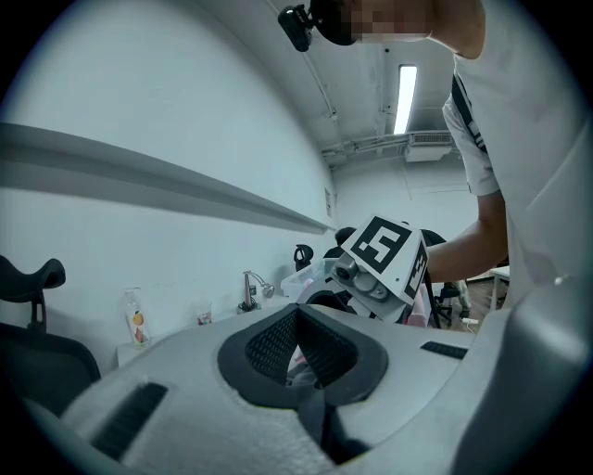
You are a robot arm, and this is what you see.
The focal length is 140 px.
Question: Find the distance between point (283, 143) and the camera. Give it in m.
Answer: 1.28 meters

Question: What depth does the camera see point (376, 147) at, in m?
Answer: 2.48 meters

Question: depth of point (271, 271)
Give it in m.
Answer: 1.21 meters

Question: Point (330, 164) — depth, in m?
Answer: 3.16 meters

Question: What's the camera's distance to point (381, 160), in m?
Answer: 2.86 meters

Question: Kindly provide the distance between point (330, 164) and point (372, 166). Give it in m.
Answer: 1.04 meters

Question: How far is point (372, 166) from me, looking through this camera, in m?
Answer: 2.95 meters

